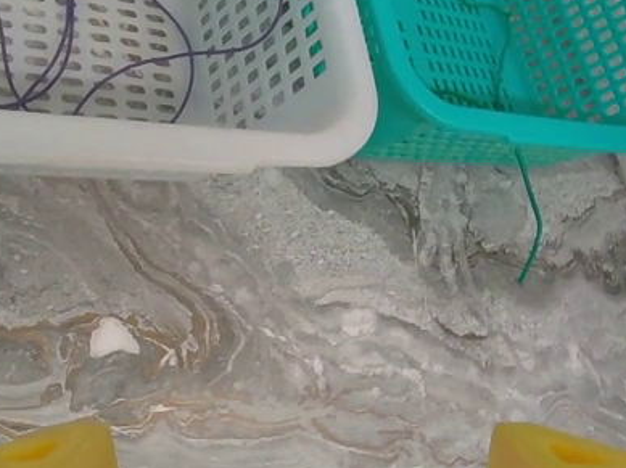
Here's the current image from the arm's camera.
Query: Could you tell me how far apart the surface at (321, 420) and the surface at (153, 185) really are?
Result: Approximately 14.3 cm.
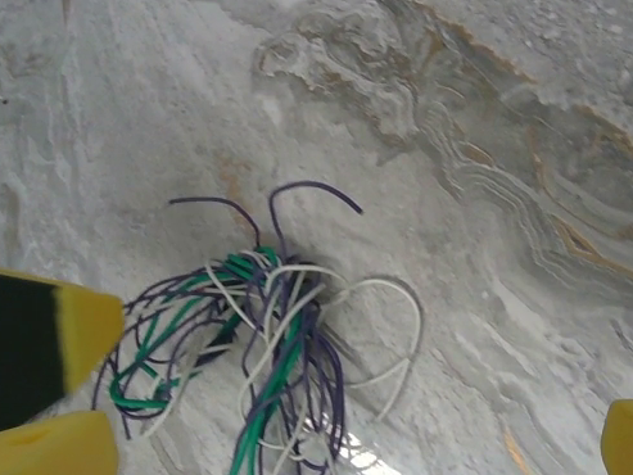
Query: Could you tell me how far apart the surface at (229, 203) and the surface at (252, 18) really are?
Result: Approximately 10.1 cm.
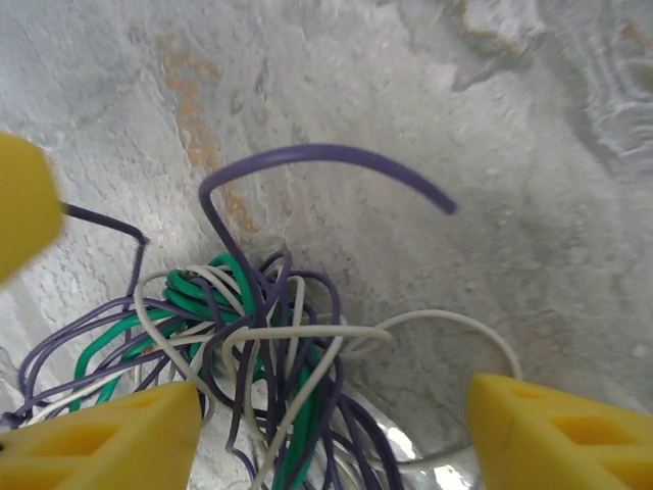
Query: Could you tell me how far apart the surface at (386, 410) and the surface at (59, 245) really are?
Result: Approximately 12.9 cm.
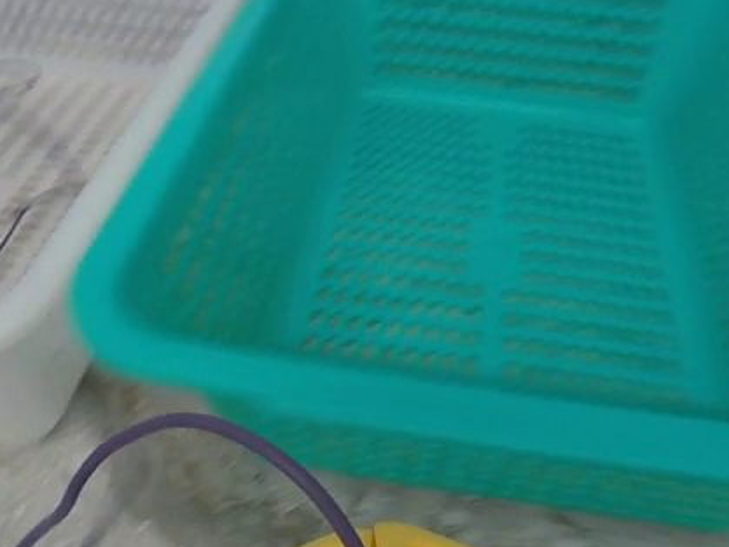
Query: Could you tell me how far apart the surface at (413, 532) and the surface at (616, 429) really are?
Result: Approximately 9.2 cm.
